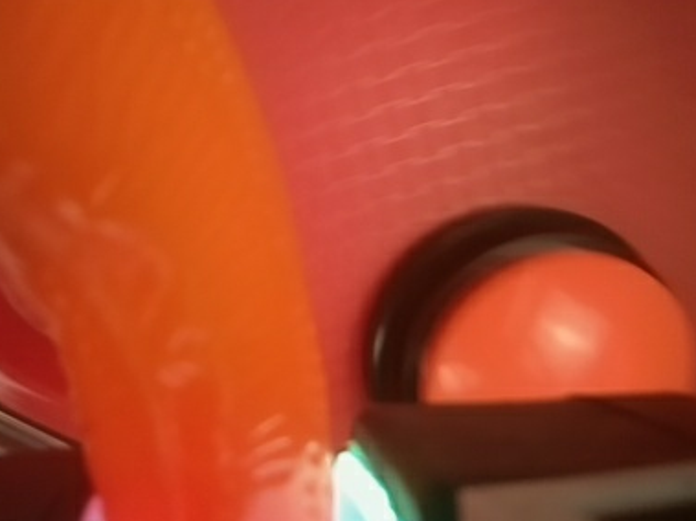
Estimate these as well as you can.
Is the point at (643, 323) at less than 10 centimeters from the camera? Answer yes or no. No
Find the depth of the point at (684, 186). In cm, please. I'd estimate 19.4 centimeters.
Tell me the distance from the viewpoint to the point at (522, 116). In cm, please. About 18.4 centimeters from the camera.
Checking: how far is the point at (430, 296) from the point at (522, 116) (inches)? Straight line: 2.3 inches.
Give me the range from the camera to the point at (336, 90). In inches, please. Roughly 6.9 inches from the viewpoint.
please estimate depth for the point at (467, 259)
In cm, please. 17.2 centimeters from the camera.
